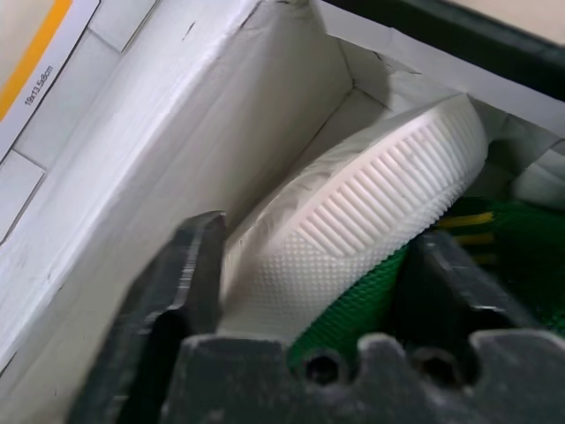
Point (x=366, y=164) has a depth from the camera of 0.077 m.
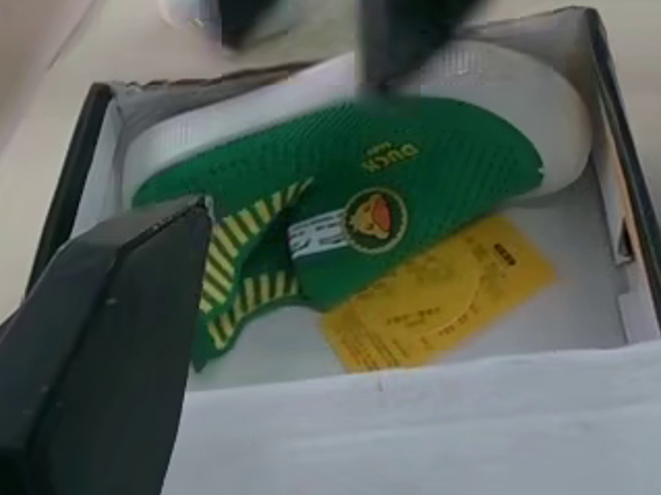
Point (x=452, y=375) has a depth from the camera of 0.180 m.
